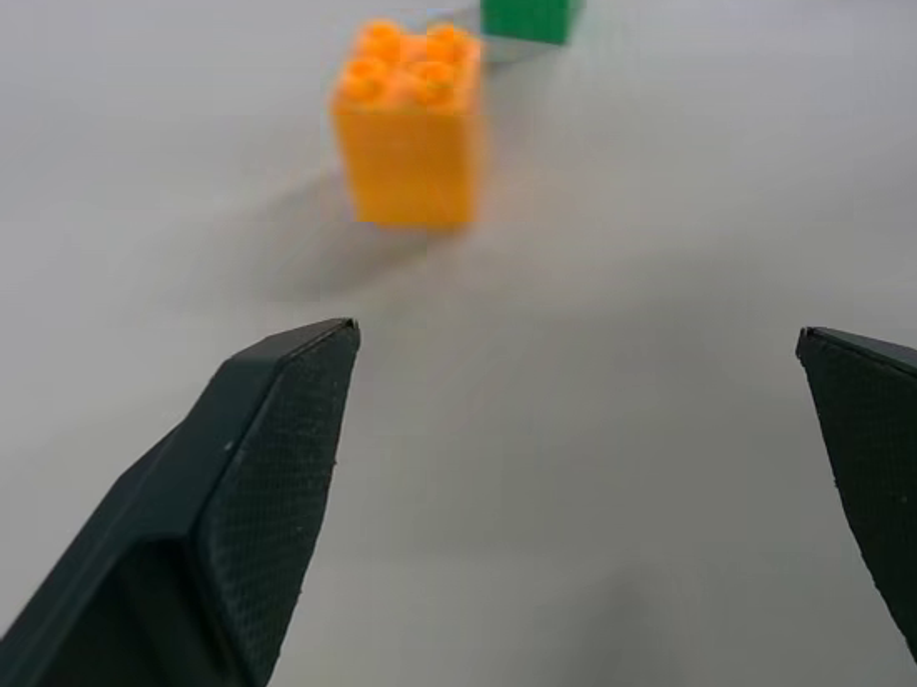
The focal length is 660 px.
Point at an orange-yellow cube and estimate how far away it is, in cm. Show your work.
Location: (409, 89)
Opposite edges: (406, 34), (406, 225)
Size in pixels = 225 - 34 = 191 px
True size ≈ 5.1 cm
Depth = focal length * true size / size in pixels = 660 * 5.1 / 191 = 17.6 cm
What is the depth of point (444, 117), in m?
0.156
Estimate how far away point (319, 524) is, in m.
0.082
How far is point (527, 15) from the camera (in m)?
0.232
